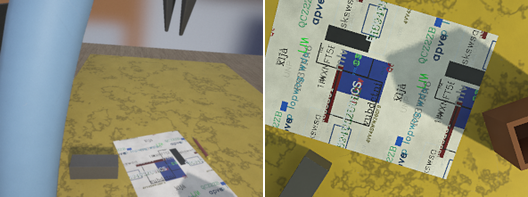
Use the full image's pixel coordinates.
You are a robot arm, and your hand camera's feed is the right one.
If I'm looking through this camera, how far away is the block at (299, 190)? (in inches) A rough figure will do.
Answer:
About 17 inches
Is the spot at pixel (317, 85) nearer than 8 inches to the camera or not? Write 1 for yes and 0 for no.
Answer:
0
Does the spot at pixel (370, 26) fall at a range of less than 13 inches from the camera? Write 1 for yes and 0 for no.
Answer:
0
